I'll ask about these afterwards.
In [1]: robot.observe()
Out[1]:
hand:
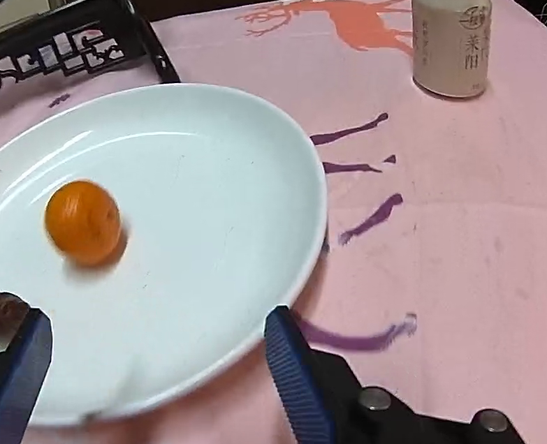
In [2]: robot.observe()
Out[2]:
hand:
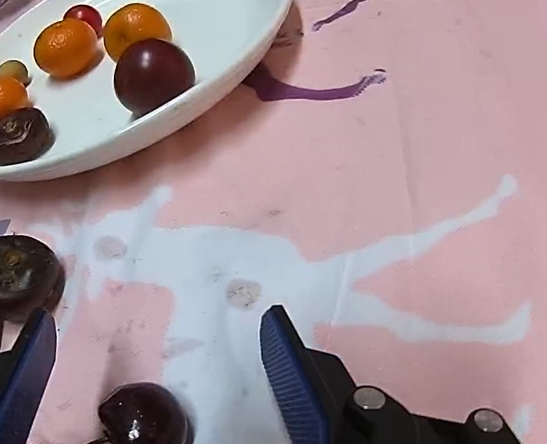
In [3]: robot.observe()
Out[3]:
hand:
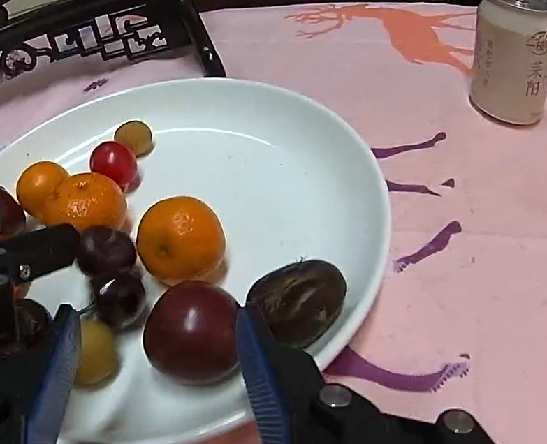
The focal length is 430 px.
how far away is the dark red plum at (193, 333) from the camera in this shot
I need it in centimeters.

14.7

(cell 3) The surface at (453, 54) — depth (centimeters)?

36.6

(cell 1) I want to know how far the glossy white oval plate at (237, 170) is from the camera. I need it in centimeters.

26.5

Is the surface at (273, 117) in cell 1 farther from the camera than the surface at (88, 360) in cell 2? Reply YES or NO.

YES.

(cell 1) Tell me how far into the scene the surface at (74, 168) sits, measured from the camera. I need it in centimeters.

29.1

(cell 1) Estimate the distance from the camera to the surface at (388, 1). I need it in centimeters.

45.6

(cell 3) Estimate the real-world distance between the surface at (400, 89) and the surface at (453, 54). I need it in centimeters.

9.8

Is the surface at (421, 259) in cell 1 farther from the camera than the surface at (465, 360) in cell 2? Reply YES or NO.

YES.

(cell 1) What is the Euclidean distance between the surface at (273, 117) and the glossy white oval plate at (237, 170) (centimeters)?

4.0

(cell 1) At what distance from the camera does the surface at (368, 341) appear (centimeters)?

18.7

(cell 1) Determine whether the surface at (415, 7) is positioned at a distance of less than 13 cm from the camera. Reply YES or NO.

NO.

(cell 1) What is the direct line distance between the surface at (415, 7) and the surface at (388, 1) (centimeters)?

20.5

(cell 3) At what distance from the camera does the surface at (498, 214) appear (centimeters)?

22.5

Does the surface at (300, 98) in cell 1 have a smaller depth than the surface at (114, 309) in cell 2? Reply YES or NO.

NO.

